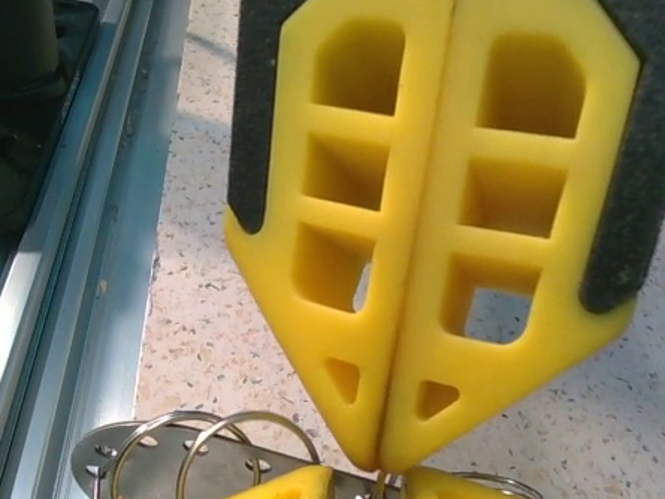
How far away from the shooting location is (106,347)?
0.20 m

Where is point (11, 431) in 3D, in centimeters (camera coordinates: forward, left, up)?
(17.6, 9.6, -5.5)

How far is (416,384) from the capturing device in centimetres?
7.0

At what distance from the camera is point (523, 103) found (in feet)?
0.22

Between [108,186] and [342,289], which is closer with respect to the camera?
[342,289]

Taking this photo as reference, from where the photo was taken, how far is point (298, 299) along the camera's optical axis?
7.3 cm

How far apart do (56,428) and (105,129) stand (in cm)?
17.5

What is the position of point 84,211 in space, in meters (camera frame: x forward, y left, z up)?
(0.256, 0.106, 0.016)

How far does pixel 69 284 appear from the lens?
0.22 meters

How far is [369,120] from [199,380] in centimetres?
15.2

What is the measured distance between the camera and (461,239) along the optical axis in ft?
0.21

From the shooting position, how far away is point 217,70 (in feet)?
1.17

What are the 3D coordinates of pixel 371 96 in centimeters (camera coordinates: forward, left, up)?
(7.2, -0.5, 1.9)

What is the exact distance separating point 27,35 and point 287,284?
0.24m

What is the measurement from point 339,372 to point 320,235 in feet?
0.06

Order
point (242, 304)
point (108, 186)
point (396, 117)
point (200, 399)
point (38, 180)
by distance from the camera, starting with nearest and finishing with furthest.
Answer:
point (396, 117)
point (200, 399)
point (242, 304)
point (38, 180)
point (108, 186)

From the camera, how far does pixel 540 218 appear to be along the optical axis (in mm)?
67

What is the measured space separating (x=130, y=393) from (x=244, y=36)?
6.00 inches

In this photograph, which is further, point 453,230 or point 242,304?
point 242,304

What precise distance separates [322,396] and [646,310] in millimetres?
249

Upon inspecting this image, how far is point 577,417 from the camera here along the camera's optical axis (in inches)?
8.48

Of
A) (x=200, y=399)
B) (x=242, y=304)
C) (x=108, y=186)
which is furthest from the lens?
(x=108, y=186)

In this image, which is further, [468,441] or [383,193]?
[468,441]
